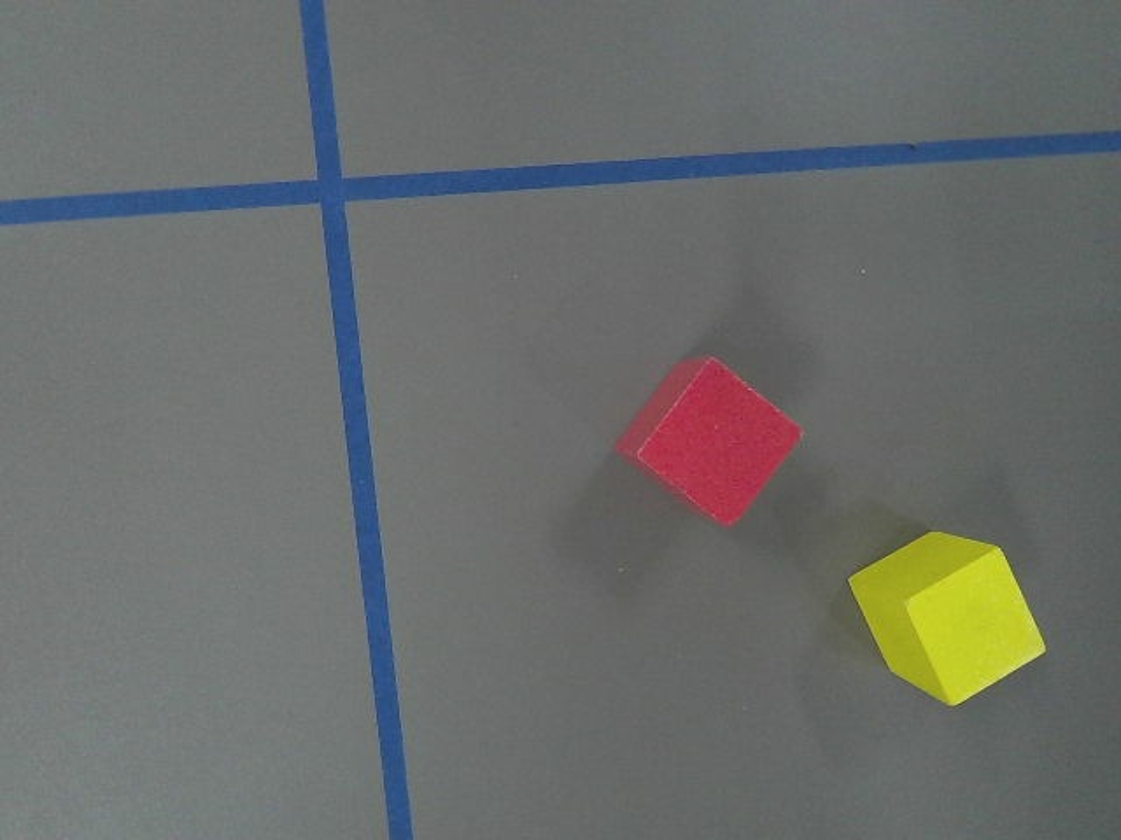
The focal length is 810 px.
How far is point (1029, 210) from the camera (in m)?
0.39
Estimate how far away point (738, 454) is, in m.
0.32
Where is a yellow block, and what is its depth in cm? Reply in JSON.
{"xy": [943, 608], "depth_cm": 33.7}
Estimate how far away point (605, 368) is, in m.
0.37
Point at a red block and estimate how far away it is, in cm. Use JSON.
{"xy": [706, 436], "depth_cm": 32.2}
